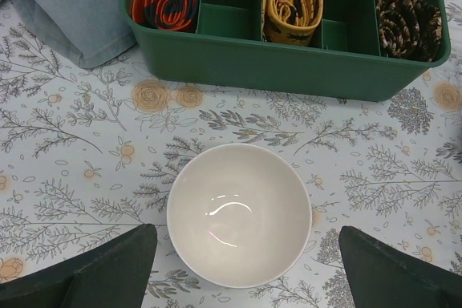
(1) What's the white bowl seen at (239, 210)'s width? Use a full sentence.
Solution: To fit around the white bowl seen at (239, 210), the fingers should spread 11.5 cm.
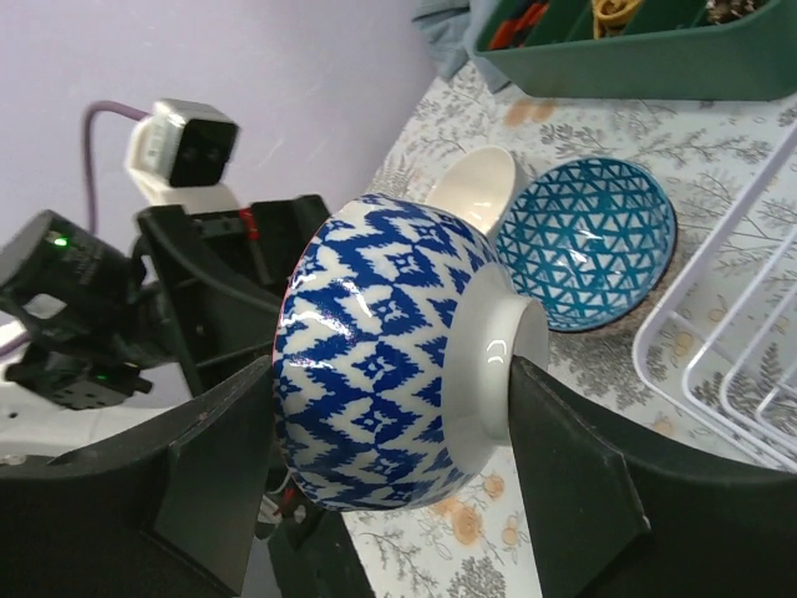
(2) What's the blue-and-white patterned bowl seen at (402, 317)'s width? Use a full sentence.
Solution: To fit around the blue-and-white patterned bowl seen at (402, 317), the fingers should spread 7.0 cm.
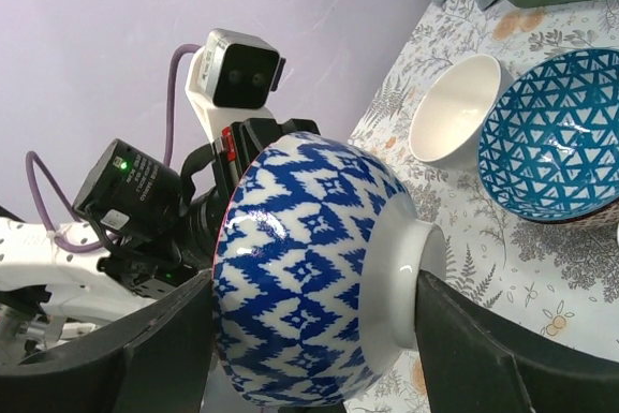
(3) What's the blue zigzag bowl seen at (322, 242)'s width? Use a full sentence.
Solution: To fit around the blue zigzag bowl seen at (322, 242), the fingers should spread 6.8 cm.
